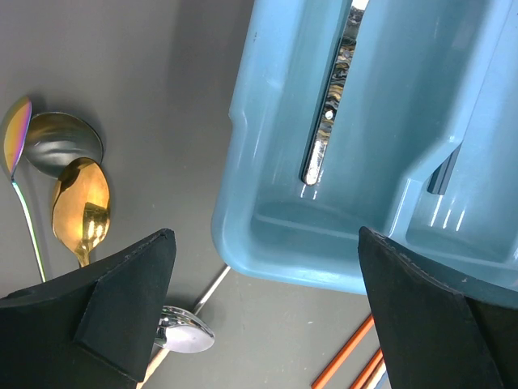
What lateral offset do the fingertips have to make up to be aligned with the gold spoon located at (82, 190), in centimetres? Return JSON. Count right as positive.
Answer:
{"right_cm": -13.3}
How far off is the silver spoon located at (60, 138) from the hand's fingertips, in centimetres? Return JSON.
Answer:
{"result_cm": 15.6}
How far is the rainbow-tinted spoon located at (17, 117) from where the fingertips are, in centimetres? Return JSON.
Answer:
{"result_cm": 17.8}
